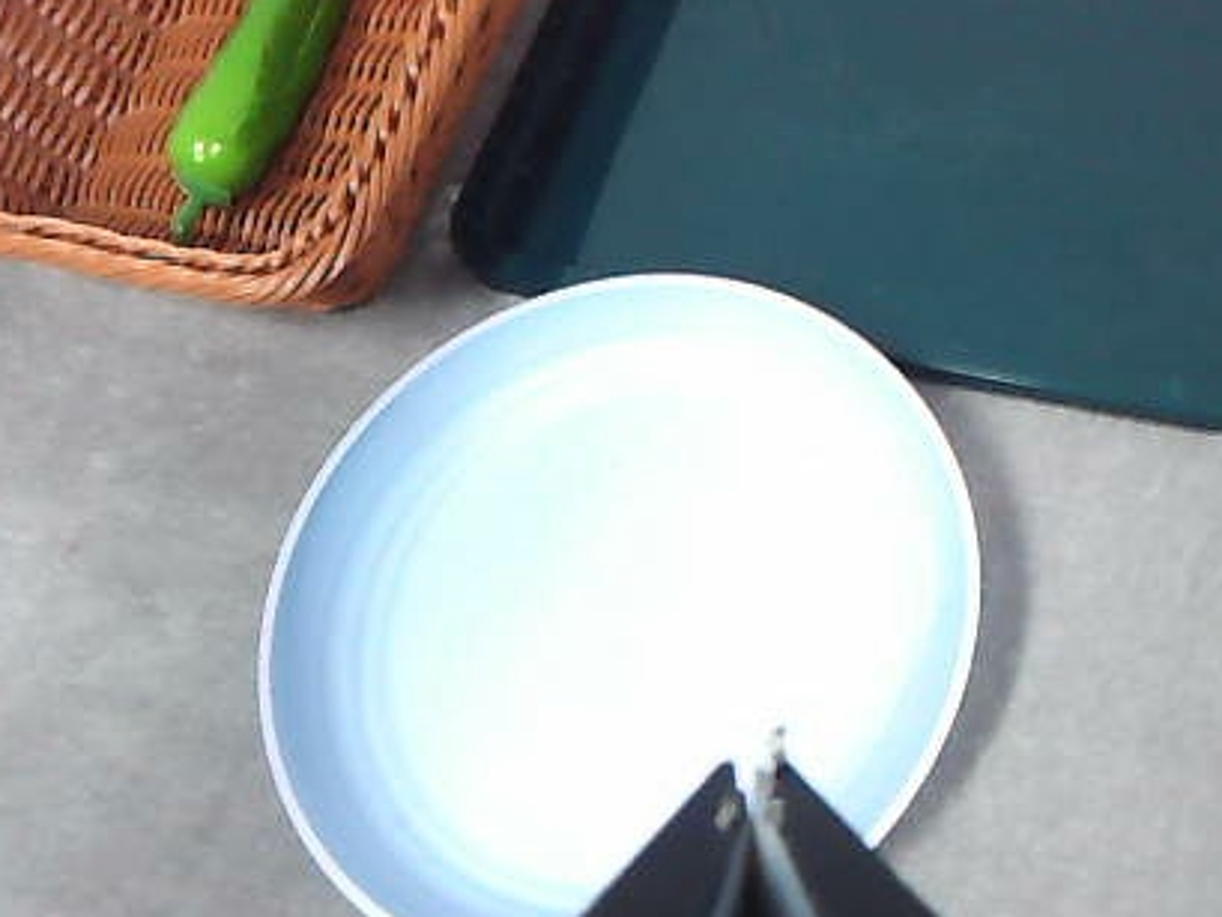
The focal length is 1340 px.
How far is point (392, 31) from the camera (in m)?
0.469
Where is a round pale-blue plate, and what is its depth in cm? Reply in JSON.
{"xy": [374, 661], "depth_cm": 39.4}
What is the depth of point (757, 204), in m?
0.421
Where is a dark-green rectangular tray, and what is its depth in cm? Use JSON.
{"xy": [1151, 126], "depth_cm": 39.9}
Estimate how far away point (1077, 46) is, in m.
0.416
